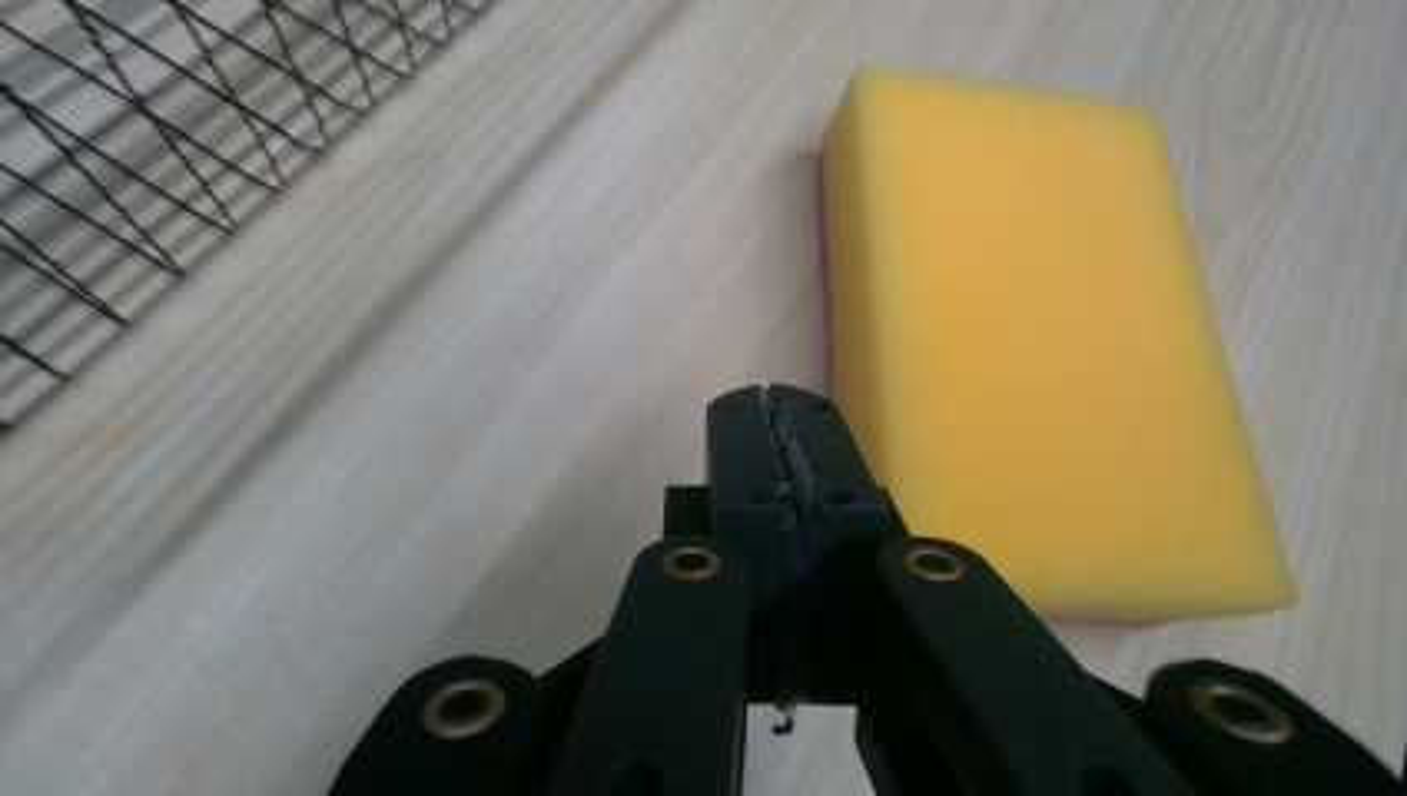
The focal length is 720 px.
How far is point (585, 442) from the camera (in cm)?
14.3
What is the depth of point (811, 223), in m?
0.170
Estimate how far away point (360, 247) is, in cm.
15.0
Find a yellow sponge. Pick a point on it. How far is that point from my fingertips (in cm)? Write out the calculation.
Where the fingertips would meet: at (765, 446), depth: about 11.4 cm
Yellow sponge: at (1033, 373), depth: about 13.2 cm
Ahead = object depth - fingertip depth = 13.2 - 11.4 = 1.8 cm
Right of the fingertips: about 5.1 cm
Down from the fingertips: about -1.2 cm
Distance = sqrt(ahead^2 + right^2 + down^2) = sqrt(1.8^2 + 5.1^2 + (-1.2)^2) = 5.5 cm
